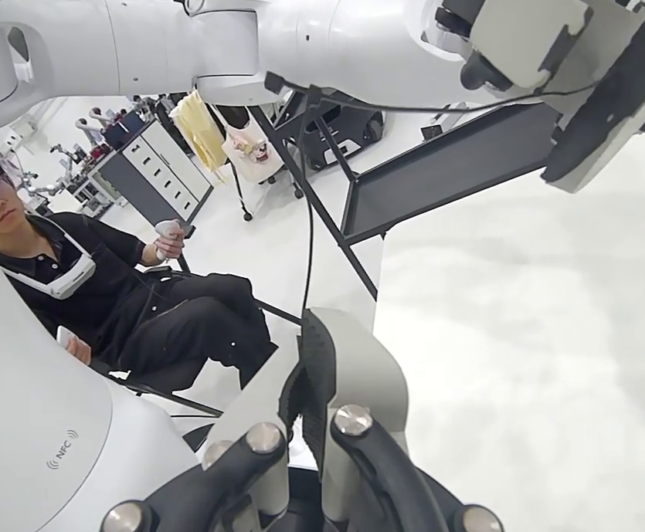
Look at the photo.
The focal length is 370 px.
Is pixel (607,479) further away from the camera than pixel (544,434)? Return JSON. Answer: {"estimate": false}
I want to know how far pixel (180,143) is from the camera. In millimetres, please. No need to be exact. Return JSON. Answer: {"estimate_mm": 2219}
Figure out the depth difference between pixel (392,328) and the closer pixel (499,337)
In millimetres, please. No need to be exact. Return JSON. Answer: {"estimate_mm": 78}
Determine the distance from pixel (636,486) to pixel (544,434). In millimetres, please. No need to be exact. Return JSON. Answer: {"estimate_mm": 66}
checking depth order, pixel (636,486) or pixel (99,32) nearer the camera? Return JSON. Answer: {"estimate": "pixel (636,486)"}
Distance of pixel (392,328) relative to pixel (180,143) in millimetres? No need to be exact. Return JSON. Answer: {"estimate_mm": 2131}
